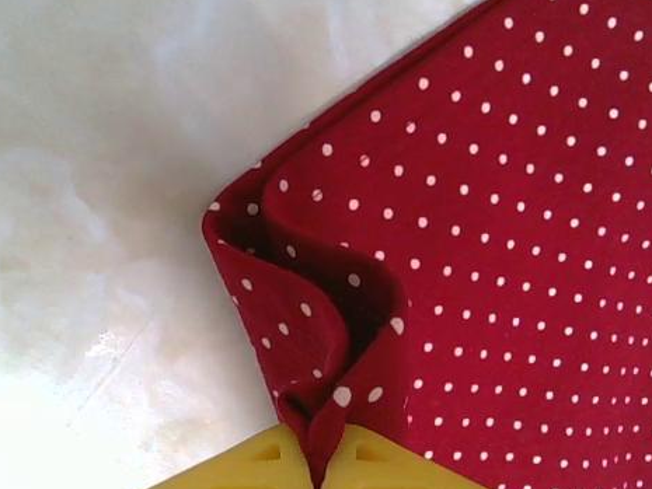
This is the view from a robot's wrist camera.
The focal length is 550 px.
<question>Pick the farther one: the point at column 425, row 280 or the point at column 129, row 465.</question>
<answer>point at column 425, row 280</answer>
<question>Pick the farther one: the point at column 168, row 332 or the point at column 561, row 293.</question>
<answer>point at column 561, row 293</answer>
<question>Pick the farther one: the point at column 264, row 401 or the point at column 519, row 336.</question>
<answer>point at column 519, row 336</answer>
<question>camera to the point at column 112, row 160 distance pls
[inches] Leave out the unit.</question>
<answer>5</answer>
